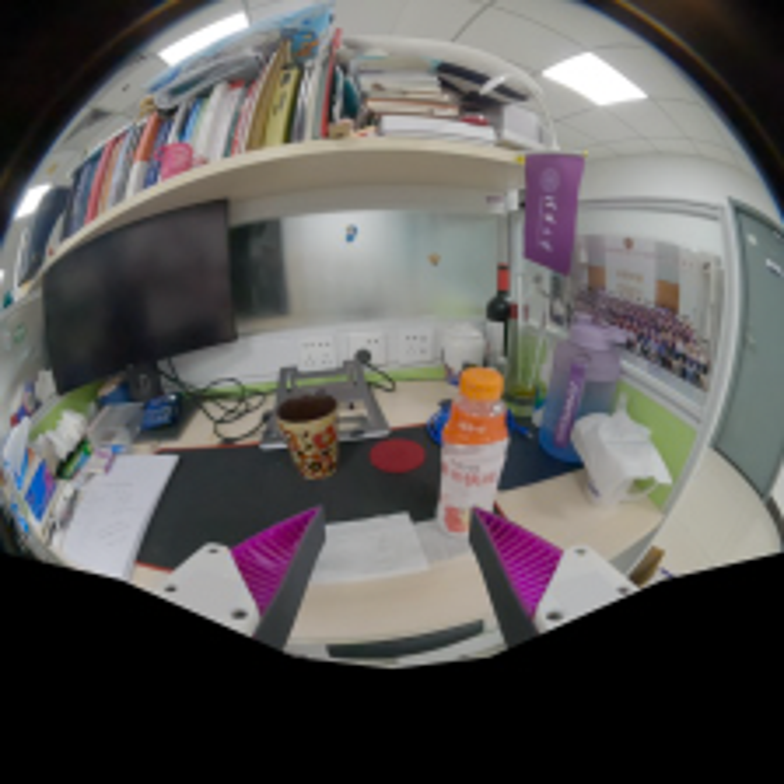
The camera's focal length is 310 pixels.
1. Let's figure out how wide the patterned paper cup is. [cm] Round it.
7 cm.
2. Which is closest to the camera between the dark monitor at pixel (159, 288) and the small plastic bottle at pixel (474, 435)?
The small plastic bottle.
